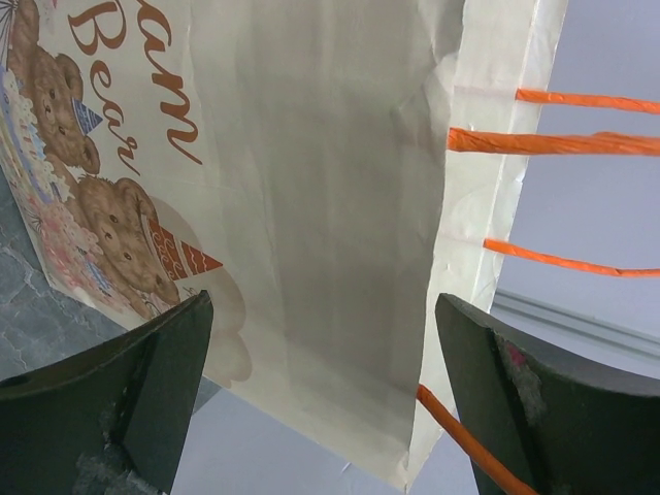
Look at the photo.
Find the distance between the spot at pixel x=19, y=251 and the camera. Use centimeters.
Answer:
Approximately 26.1 centimeters
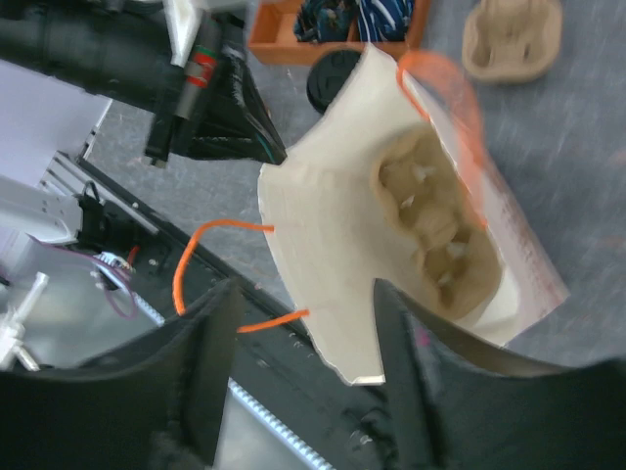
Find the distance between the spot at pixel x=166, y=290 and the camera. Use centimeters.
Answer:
Approximately 64.5 centimeters
